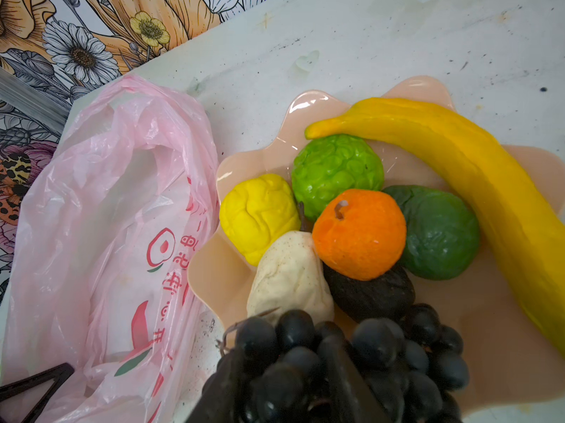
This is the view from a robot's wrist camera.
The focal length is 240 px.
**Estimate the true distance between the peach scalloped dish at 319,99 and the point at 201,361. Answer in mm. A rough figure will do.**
269 millimeters

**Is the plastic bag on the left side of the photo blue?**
No, the plastic bag is pink.

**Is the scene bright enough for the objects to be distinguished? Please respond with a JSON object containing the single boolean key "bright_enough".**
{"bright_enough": true}

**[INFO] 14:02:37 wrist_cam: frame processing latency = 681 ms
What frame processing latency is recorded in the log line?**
The recorded frame processing latency is 681 ms.

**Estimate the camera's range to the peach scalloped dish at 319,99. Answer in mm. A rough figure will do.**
218 millimeters

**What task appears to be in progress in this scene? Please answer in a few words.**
Possibly handling fruit and vegetable items.

